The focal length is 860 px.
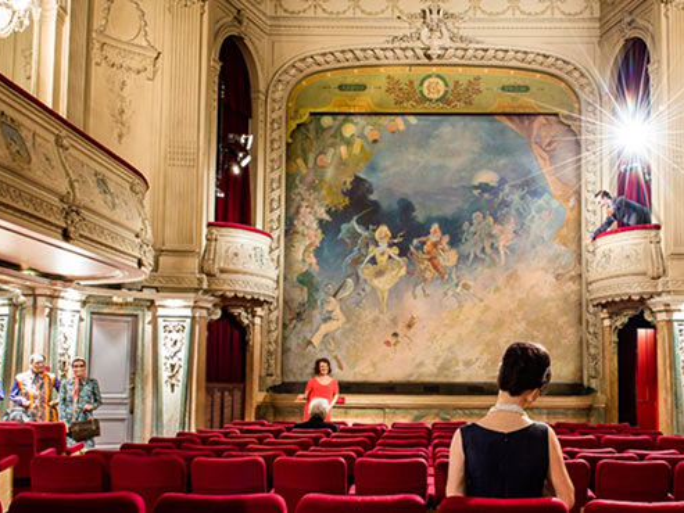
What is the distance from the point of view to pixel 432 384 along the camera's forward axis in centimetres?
1598

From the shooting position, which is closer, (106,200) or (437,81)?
(106,200)

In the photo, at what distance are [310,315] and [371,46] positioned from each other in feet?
17.5

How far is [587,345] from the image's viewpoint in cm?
1560

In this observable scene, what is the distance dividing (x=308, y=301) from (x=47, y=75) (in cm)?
661

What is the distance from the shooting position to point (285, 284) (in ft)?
54.4

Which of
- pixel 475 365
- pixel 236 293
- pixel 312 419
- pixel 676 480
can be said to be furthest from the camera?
pixel 475 365

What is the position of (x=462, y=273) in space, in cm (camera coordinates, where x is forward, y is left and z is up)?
(1630, -230, -33)

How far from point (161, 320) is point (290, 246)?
4.31 m

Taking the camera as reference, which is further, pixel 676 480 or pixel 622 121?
pixel 622 121

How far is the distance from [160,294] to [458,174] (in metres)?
6.54

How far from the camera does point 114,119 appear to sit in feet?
42.7

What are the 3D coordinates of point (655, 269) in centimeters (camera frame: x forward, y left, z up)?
(1281, -479, -20)

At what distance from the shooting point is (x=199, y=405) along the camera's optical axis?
43.6 ft

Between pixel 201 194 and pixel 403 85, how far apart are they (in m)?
5.43

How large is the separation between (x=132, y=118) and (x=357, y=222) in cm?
505

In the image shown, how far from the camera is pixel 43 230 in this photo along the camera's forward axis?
7326 millimetres

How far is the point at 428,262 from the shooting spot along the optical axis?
16418mm

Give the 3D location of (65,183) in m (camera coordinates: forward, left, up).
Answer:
(7.85, 2.42, 0.64)

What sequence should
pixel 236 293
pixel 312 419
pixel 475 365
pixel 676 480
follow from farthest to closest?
pixel 475 365 → pixel 236 293 → pixel 312 419 → pixel 676 480

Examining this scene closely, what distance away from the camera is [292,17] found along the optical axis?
666 inches

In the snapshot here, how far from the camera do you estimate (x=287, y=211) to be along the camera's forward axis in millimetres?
16836

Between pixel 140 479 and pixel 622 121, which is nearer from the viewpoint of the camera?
pixel 140 479
